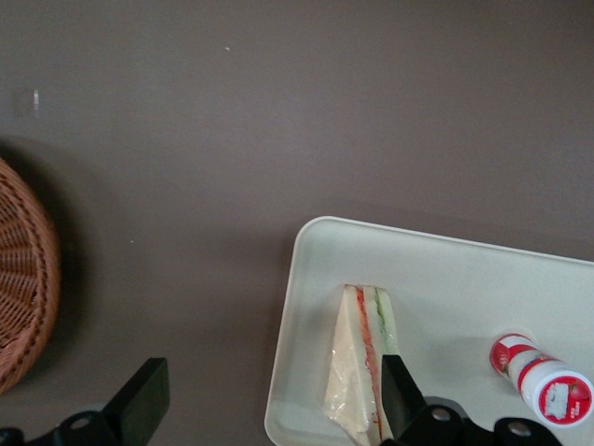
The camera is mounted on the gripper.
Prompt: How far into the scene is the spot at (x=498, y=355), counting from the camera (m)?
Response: about 0.374 m

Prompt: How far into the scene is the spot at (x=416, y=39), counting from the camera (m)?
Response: about 0.359 m

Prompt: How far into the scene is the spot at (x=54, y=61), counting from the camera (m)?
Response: about 0.369 m

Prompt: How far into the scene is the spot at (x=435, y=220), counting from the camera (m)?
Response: about 0.377 m

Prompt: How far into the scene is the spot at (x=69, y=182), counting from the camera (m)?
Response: about 0.380 m

